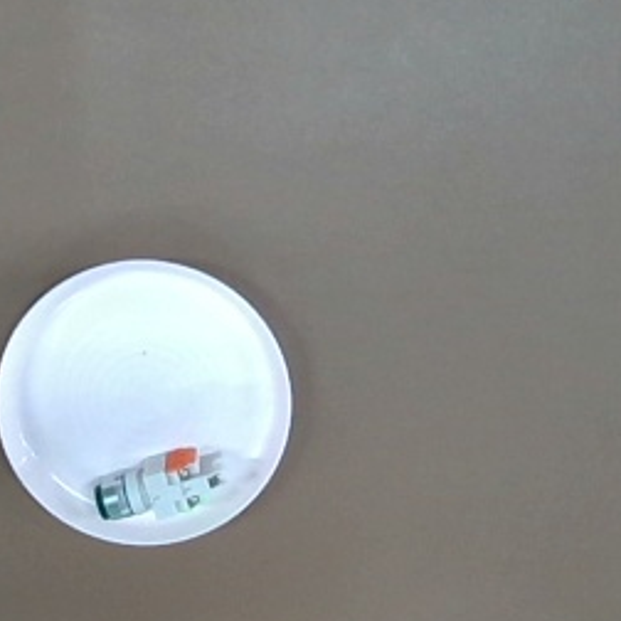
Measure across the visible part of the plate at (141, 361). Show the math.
Real span ≈ 18.1 cm
Edges: (142, 259), (142, 543)
Span in the image = 543 - 259 = 284 px
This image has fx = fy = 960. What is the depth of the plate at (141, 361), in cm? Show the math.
Depth = focal length · real span / span in the image = 960 · 18.1 / 284 = 61.2 cm
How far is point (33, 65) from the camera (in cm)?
57.2
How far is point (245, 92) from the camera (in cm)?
57.4
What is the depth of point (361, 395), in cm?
61.2
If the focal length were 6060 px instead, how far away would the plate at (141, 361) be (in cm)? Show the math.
Depth = focal length · real span / span in the image = 6060 · 18.1 / 284 = 386.2 cm
